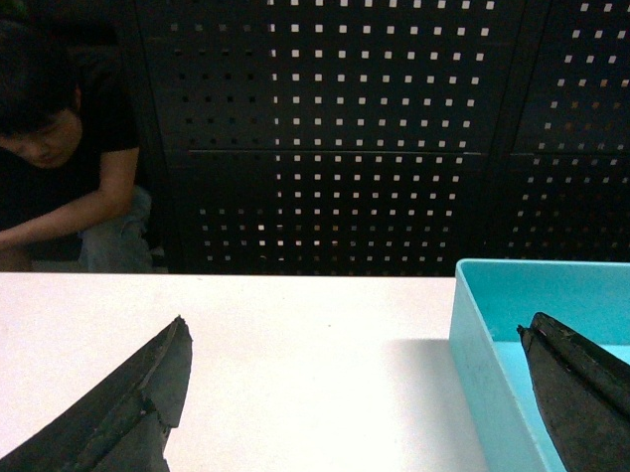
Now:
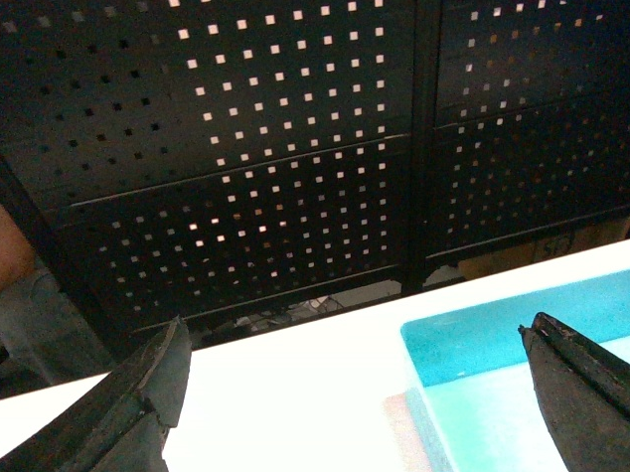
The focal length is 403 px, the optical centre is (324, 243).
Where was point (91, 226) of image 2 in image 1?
[198, 172]
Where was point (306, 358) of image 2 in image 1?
[361, 303]
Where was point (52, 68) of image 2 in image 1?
[212, 35]
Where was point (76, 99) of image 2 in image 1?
[221, 64]
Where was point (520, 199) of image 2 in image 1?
[582, 244]
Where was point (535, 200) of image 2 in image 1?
[597, 249]
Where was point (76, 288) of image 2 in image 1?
[168, 225]
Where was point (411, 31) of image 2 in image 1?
[508, 62]
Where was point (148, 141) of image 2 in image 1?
[265, 110]
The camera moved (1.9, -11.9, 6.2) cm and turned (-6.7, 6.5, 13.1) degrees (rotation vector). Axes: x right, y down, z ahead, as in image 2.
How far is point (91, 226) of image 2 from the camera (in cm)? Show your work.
Same point in image 1: (198, 172)
Lens distortion: small
With the camera's turn undone = (198, 172) rotated by (6.7, -6.5, -13.1) degrees = (123, 157)
Shift in y = 157 - 226 = -69 px
Pixels from centre = 157 - 243 = -86 px
Depth = (focal length * move down - pixels from centre * move ahead) / shift = (403 * (-11.9) - (-86) * 6.2) / (-69) = (-4795.7 - (-533.2)) / (-69) = -4262.5 / (-69) = 61.8 cm
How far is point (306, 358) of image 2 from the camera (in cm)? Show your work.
Same point in image 1: (361, 303)
Lens distortion: small
With the camera's turn undone = (361, 303) rotated by (6.7, -6.5, -13.1) degrees = (322, 251)
Shift in y = 251 - 358 = -107 px
Pixels from centre = 251 - 243 = 8 px
Depth = (focal length * move down - pixels from centre * move ahead) / shift = (403 * (-11.9) - 8 * 6.2) / (-107) = (-4795.7 - 49.6) / (-107) = -4845.3 / (-107) = 45.3 cm
